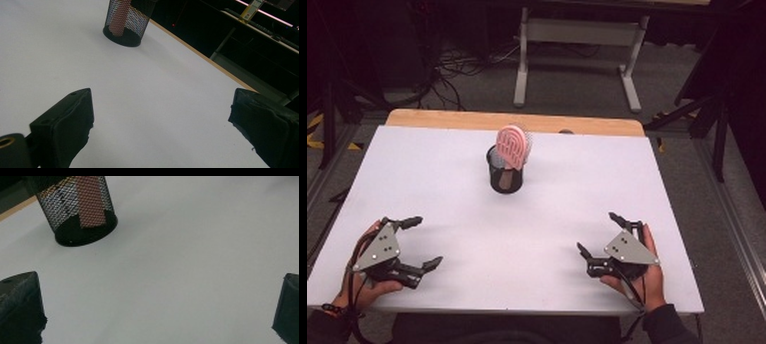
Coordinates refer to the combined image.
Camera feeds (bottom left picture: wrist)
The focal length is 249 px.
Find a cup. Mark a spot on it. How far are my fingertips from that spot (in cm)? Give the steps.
Where the fingertips would meet: pixel (164, 306), depth ≈ 11.2 cm
Cup: pixel (69, 199), depth ≈ 26.7 cm
Forward = object depth − fingertip depth = 26.7 − 11.2 = 15.5 cm
Right of the fingertips ≈ -8.8 cm
Down from the fingertips ≈ -10.7 cm
Straight-line distance = √(forward² + right² + down²) = √(15.5² + (-8.8)² + (-10.7)²) = 20.8 cm
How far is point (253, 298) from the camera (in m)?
0.18
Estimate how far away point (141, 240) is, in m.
0.28
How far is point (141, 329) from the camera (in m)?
0.18
